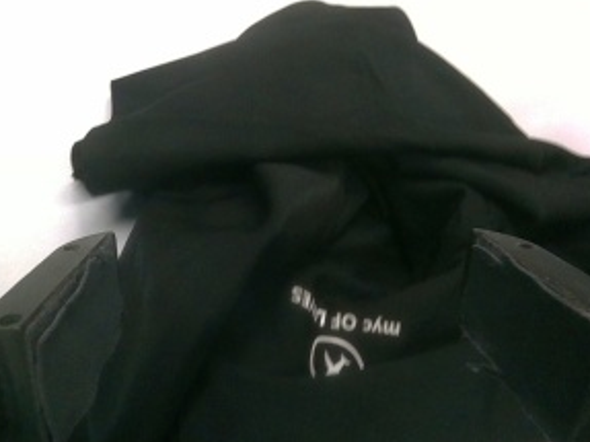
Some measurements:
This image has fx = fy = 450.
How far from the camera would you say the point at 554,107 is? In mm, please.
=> Roughly 327 millimetres from the viewpoint.
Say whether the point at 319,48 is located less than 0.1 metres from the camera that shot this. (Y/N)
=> N
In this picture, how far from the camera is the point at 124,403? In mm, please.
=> Roughly 110 millimetres.
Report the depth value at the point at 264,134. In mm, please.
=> Around 171 millimetres.
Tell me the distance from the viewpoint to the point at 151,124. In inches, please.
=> Estimated at 6.4 inches.
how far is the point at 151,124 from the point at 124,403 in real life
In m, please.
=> Around 0.099 metres, point to point.
